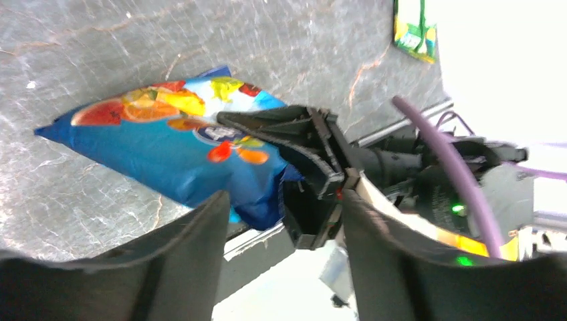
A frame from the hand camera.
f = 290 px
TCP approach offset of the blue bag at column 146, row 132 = 7.4 cm
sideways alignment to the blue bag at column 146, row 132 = left: 10.3 cm
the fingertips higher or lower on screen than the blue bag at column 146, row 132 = lower
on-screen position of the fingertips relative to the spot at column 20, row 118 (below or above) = below
